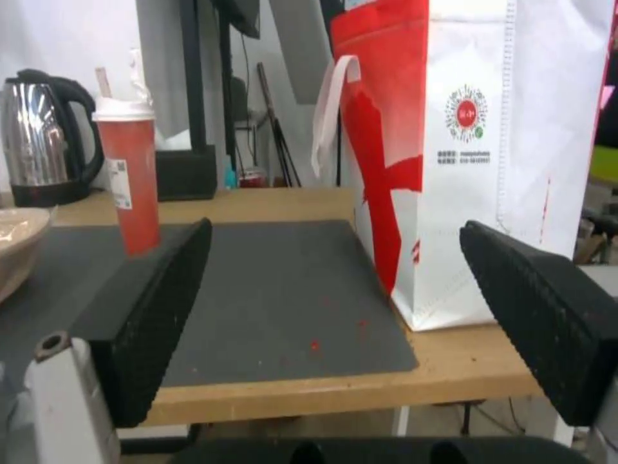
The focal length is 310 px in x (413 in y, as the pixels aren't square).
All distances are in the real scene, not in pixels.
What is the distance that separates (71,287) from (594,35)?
69.2 centimetres

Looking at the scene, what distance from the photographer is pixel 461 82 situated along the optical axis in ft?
1.096

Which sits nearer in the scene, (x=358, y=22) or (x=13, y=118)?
(x=358, y=22)

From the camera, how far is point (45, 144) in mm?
737

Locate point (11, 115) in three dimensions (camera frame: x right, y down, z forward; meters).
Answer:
(-0.684, -0.200, 0.709)

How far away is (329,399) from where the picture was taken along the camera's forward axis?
310mm

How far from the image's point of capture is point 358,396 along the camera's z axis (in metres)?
0.313

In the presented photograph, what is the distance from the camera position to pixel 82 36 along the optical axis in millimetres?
804

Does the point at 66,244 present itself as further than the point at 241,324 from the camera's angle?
Yes

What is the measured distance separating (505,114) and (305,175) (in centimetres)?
299.6

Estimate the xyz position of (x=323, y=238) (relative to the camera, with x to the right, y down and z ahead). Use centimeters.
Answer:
(2.7, 1.1, 62.8)

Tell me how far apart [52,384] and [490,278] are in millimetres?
125

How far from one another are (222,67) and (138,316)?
1.389m

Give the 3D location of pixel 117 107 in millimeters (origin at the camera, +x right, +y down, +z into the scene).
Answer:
(-286, -138, 460)

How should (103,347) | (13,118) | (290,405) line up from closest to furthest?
(103,347)
(290,405)
(13,118)

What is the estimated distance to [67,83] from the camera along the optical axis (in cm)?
76.1

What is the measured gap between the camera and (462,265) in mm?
367

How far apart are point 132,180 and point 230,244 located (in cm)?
18.3

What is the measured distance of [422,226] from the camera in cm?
35.8

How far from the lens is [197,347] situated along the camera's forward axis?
354 mm

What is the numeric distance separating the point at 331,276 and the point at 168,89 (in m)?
0.768

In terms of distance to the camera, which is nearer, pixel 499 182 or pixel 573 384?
pixel 573 384

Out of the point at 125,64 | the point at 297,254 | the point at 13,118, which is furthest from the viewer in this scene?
the point at 125,64
